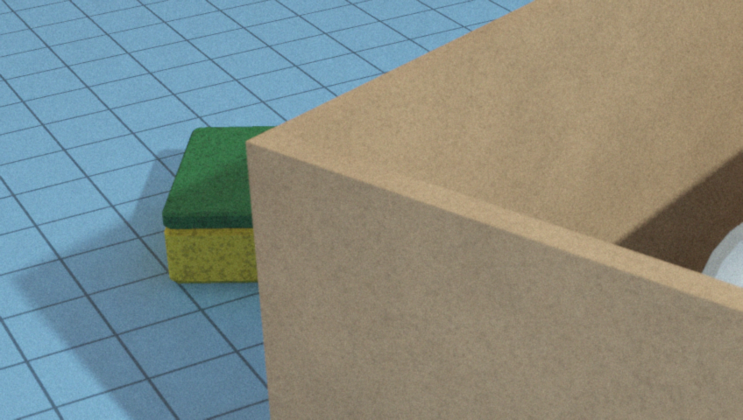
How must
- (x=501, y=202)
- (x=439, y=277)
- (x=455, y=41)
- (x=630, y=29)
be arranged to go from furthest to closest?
(x=630, y=29), (x=501, y=202), (x=455, y=41), (x=439, y=277)

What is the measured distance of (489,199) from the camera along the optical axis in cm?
36.9

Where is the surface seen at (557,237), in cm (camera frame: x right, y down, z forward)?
(3.2, 0.5, 26.5)

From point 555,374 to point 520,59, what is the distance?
111 millimetres

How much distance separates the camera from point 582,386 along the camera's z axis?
0.270 metres

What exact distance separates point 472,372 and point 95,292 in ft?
0.768

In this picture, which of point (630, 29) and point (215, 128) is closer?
point (630, 29)

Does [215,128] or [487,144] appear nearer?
[487,144]

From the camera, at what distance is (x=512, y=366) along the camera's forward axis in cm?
28.0

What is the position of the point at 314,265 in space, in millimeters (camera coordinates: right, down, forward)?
(-11, 11, 307)

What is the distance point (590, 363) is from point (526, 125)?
116 mm

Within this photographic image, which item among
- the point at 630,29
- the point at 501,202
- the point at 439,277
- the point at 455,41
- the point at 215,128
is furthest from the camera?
the point at 215,128

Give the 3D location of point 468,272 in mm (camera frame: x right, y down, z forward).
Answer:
(18, 11, 278)

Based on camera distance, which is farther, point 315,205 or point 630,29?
point 630,29

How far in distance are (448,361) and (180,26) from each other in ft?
1.474

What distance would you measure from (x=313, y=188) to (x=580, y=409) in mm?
68

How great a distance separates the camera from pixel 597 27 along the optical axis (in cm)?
38.6

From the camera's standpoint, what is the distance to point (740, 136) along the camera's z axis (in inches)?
18.48

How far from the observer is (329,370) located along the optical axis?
1.040ft

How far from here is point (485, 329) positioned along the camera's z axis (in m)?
0.281

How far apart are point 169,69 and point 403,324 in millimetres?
391

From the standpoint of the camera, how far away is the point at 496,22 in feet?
1.183

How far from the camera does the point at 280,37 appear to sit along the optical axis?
695 millimetres
